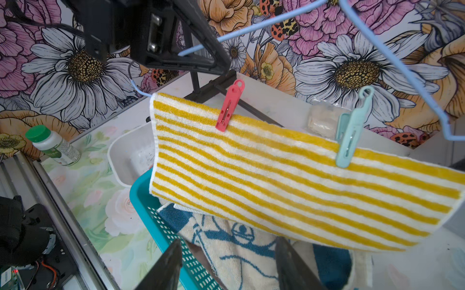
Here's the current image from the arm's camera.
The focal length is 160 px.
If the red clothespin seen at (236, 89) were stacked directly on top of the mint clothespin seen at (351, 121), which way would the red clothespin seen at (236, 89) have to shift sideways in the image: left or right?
right
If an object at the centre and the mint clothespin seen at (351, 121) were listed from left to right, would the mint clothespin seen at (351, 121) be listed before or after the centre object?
after
